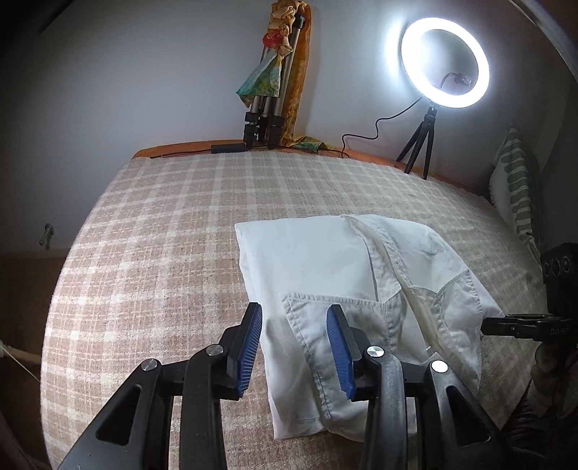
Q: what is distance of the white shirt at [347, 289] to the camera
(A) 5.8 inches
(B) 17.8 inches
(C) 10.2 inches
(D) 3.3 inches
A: (A) 5.8 inches
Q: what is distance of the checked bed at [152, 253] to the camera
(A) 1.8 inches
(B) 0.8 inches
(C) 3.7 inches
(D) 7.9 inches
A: (D) 7.9 inches
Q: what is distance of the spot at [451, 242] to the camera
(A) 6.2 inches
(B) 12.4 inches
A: (B) 12.4 inches
